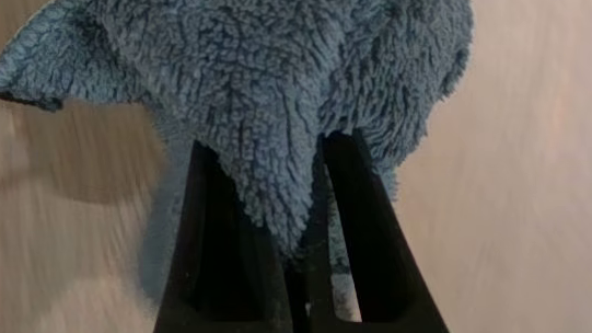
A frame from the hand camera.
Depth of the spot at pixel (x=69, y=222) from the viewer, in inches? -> 13.1
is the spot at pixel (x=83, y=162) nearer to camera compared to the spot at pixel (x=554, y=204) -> Yes.
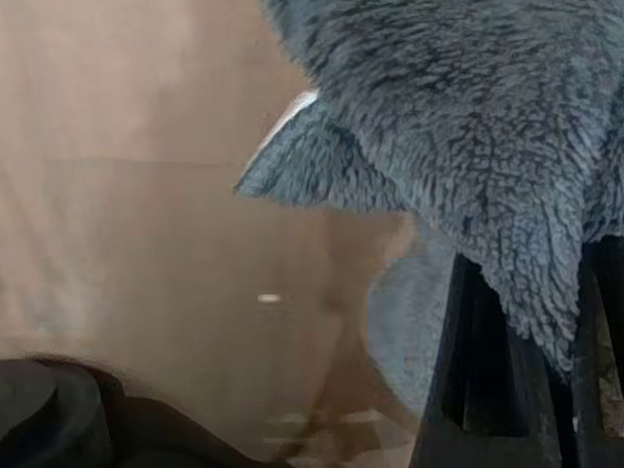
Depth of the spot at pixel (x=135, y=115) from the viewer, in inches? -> 19.3
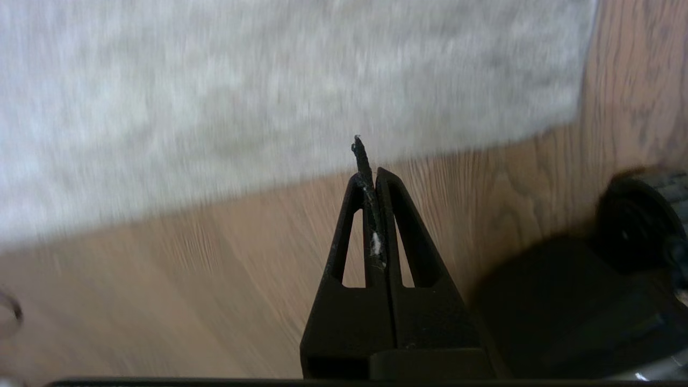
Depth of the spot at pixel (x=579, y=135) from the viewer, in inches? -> 17.2
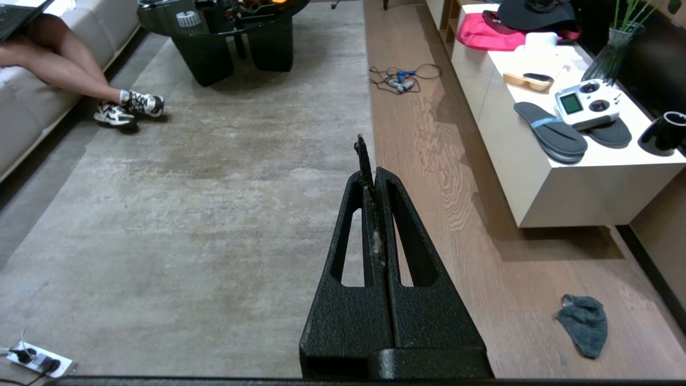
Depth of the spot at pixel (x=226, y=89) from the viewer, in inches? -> 79.0
